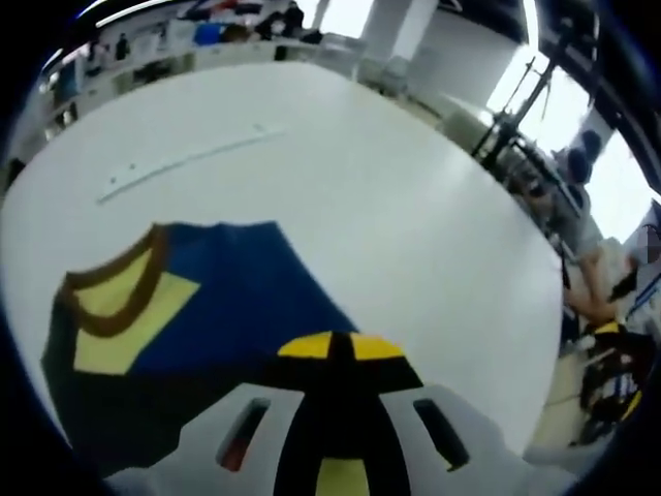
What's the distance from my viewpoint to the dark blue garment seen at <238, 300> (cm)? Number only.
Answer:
14.5
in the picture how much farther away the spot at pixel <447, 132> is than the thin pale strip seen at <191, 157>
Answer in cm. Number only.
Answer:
146.4
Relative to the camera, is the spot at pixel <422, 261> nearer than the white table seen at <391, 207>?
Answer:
yes
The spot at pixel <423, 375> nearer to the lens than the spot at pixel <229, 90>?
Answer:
yes
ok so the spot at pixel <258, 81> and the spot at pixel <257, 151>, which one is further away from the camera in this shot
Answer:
spot at pixel <258, 81>
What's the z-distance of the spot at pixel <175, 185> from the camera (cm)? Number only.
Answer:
18.8
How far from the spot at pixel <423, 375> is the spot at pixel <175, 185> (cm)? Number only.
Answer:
30.9
